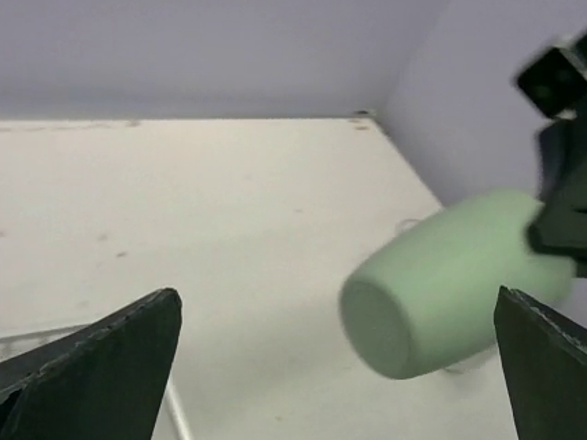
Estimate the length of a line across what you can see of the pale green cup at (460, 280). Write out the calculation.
Real span ≈ 9.6 cm
Edges: (350, 342), (527, 243)
Span in pixels = √((527 − 350)² + (342 − 243)²) = 203 px
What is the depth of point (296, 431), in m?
0.516
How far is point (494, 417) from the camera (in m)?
0.650
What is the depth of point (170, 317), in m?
0.148
